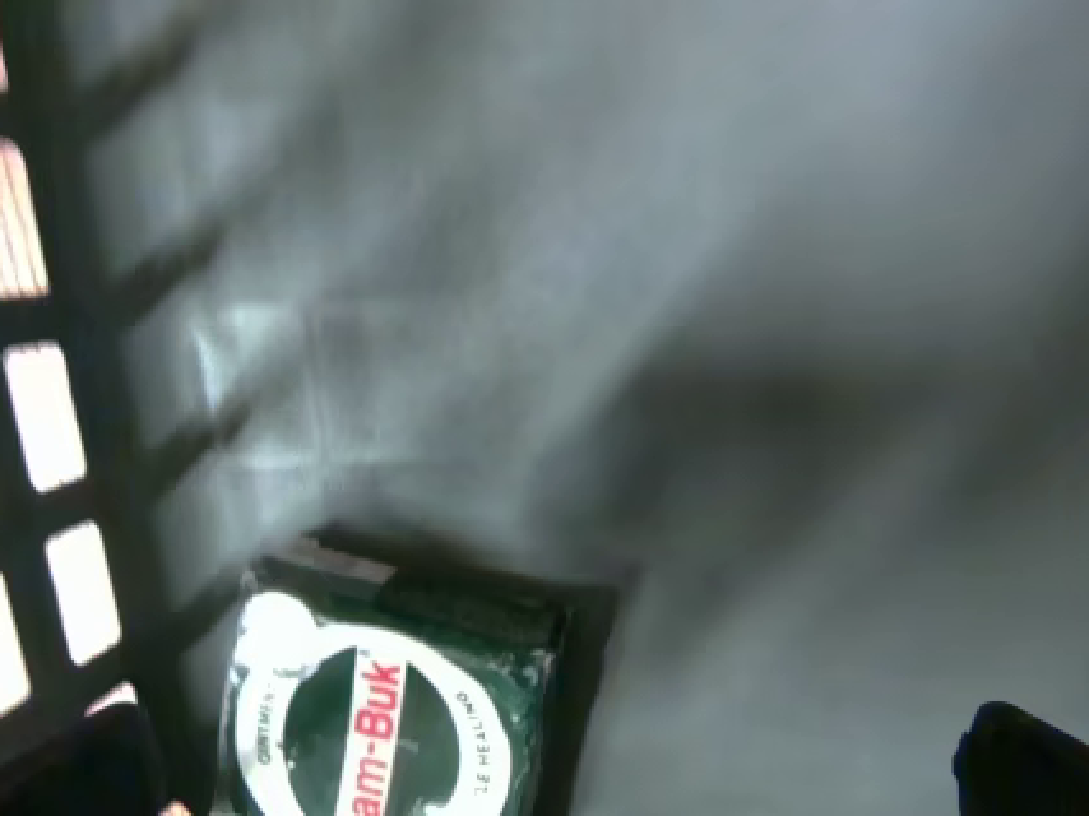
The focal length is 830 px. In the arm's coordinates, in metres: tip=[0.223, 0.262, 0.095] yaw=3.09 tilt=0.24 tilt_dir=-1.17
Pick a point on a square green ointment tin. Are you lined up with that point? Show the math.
Square green ointment tin: at (394, 674)
Spot straight below the gripper: (587, 535)
Offset right in the picture ≈ -0.034 m
Offset up in the picture ≈ -0.021 m
Picture right, in the arm's axes = (cos(yaw), sin(yaw)) = (cos(3.09), sin(3.09)) = (-0.999, 0.052)
Picture up, in the arm's axes = (-sin(yaw), cos(yaw)) = (-0.052, -0.999)
Move = offset right × picture right + offset up × picture up = -0.034 × (-0.999, 0.052) + (-0.021) × (-0.052, -0.999) = (0.035, 0.019) m
Target = tip + move = (0.223, 0.262) + (0.035, 0.019) = (0.258, 0.281) m
Length of the move = √(0.035² + 0.019²) = 0.040 m
Lined up (within 0.02 m)? 0.040 ≥ 0.02, so no
